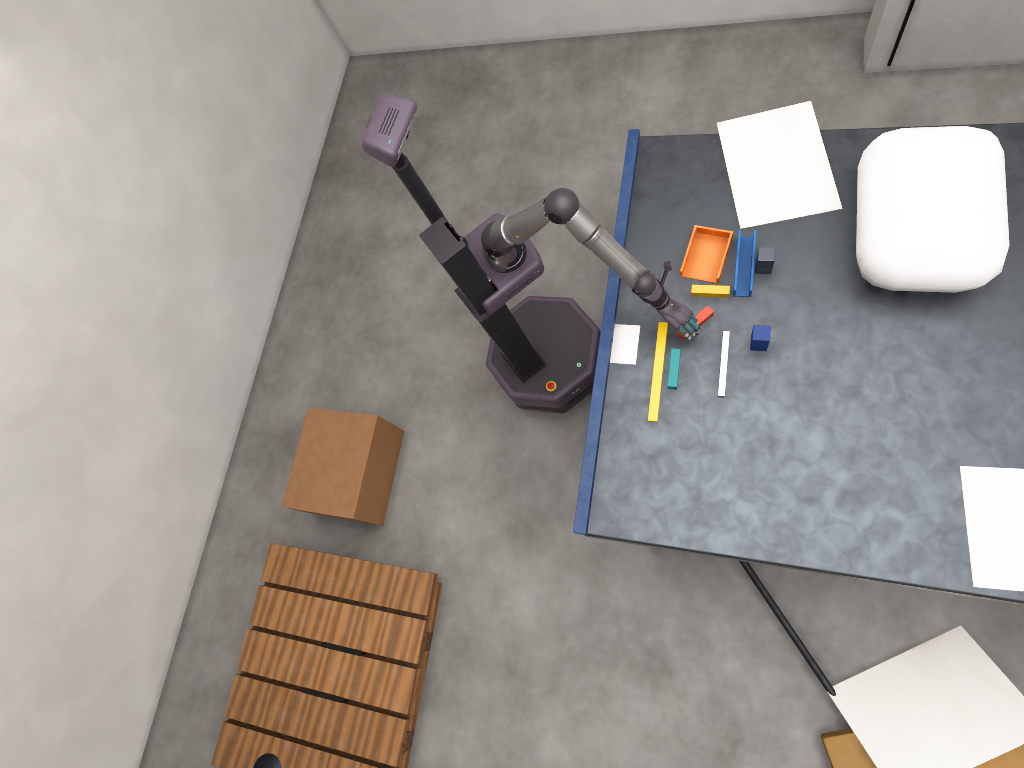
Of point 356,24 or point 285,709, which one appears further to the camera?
point 356,24

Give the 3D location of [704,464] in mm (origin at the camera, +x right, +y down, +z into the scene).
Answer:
(589, 246, 1913)

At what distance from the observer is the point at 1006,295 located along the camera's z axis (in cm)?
183.8

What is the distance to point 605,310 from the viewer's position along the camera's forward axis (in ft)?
6.954

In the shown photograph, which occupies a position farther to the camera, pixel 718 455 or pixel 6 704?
pixel 6 704

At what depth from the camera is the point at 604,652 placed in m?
2.613

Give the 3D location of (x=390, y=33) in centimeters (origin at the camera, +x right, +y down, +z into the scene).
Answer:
(-75.8, -218.8, 390.4)

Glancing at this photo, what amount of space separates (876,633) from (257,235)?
3483 millimetres

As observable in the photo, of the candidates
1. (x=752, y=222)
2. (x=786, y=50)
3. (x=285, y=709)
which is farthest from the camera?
(x=786, y=50)

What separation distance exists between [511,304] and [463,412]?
61.6 cm

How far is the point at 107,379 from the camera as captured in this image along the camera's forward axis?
2.668 metres

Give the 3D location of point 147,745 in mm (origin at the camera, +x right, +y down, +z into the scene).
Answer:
(-1756, 1741, 3013)

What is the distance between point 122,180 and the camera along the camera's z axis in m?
2.659

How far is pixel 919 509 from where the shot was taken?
5.663 ft

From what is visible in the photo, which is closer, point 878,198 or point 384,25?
point 878,198

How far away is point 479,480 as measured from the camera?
2.992 metres

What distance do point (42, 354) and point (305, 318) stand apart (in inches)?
53.07

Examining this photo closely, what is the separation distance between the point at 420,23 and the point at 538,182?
1332 millimetres

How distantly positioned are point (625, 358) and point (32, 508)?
2320 millimetres

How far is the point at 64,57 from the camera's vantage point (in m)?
2.388

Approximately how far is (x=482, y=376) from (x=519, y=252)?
1.114 meters

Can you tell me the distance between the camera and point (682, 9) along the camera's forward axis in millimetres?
3401

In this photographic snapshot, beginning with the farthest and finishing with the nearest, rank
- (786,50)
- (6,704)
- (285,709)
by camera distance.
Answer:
(786,50) → (285,709) → (6,704)
